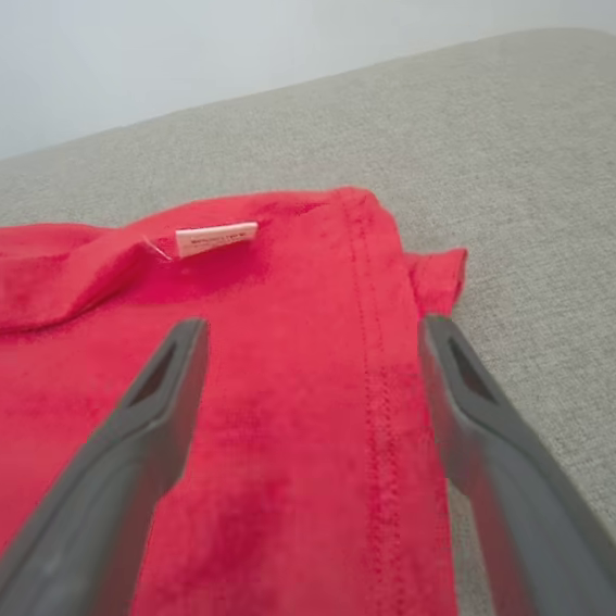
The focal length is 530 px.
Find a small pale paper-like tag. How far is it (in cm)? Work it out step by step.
Position in the image: (197, 241)
Endpoints: (176, 244), (255, 235)
Apparent size = sqrt((255 - 176)^2 + (244 - 235)^2) = 80 px
Physical size: about 2.8 cm
Depth = focal length * physical size / apparent size = 530 * 2.8 / 80 = 18.6 cm
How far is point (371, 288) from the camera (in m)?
0.17
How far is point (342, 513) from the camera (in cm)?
12.8
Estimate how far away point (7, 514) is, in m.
0.14
